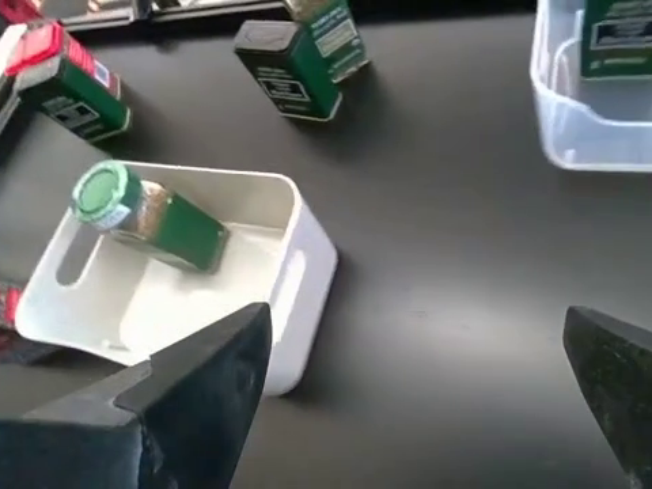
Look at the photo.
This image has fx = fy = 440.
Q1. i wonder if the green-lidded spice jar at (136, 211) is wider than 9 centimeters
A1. No

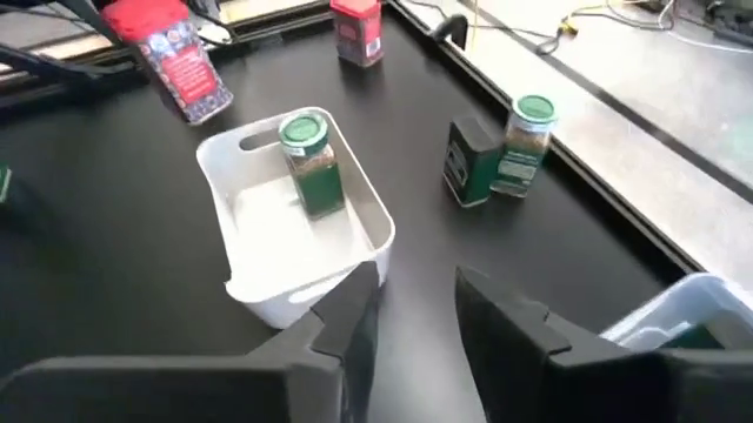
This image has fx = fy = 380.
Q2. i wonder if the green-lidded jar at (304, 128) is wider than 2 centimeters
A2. Yes

